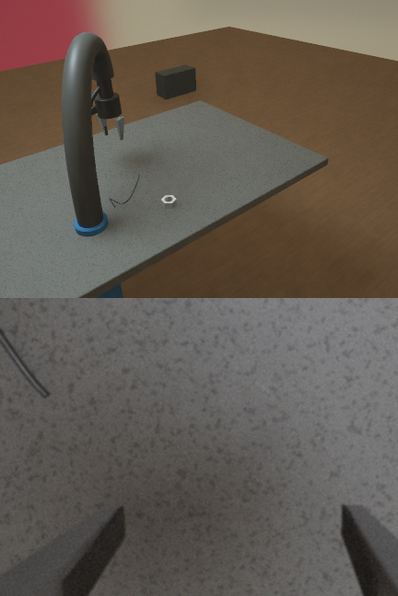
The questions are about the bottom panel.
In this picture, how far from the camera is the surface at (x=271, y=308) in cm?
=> around 19.3 cm
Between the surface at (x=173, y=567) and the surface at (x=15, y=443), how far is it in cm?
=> around 12.1 cm
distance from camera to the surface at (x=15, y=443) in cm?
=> around 25.0 cm
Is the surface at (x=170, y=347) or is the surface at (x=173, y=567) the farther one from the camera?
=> the surface at (x=173, y=567)
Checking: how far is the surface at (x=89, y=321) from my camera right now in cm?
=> around 21.6 cm
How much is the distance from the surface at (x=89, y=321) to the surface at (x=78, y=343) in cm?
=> around 1.4 cm
